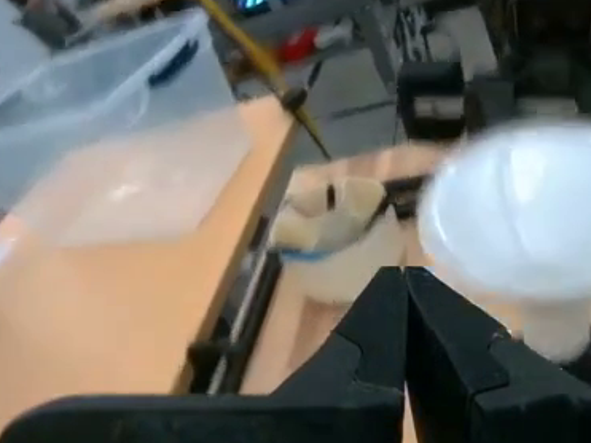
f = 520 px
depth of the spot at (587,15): 25.3 cm
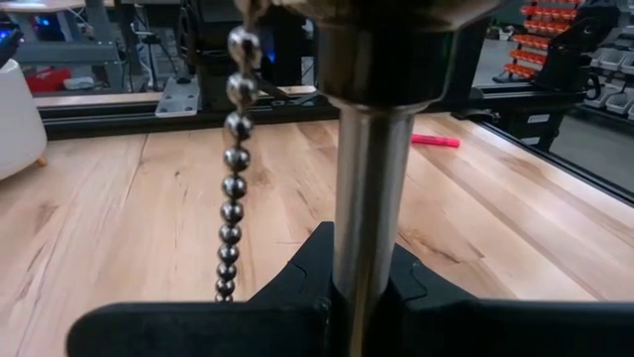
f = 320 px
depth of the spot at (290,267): 7.1 cm
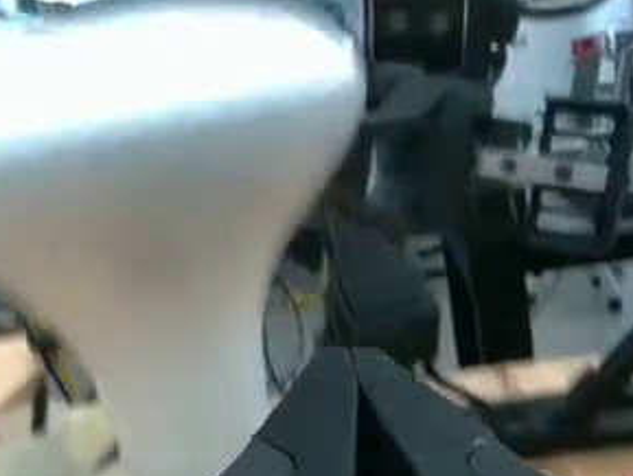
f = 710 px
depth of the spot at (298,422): 7.7 cm
